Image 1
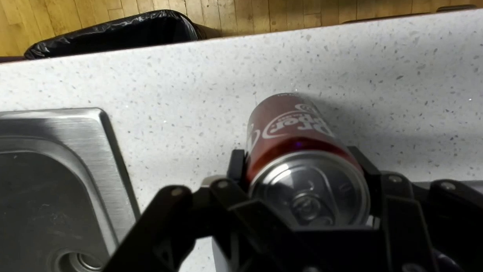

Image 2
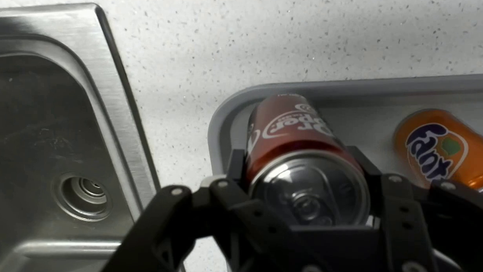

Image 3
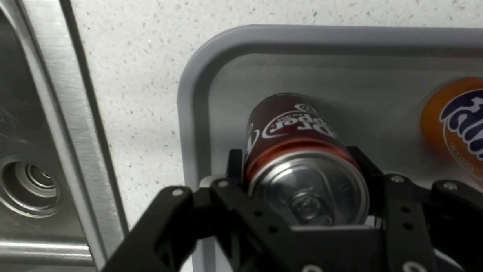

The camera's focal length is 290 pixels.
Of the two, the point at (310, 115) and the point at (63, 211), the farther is the point at (63, 211).
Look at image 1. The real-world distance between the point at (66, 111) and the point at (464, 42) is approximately 30.7 centimeters.
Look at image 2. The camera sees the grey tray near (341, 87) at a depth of 25.7 centimeters.
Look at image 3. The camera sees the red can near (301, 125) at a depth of 15.2 centimeters.
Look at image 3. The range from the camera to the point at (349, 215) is 13.3 centimeters.
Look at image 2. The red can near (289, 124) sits 14.7 centimeters from the camera.
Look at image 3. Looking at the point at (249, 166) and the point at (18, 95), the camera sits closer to the point at (249, 166).
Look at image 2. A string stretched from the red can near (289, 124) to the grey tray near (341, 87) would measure 13.2 centimeters.
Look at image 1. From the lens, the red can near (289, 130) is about 14.2 centimeters away.
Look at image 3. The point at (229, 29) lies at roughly 20.2 centimeters from the camera.
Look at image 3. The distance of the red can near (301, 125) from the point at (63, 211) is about 26.3 centimeters.
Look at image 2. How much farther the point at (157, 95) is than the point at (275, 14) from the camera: 4.5 centimeters.
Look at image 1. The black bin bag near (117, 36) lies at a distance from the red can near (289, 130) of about 61.6 centimeters.
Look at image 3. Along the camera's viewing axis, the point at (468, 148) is 17.0 centimeters out.
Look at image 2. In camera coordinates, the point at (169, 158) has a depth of 31.7 centimeters.
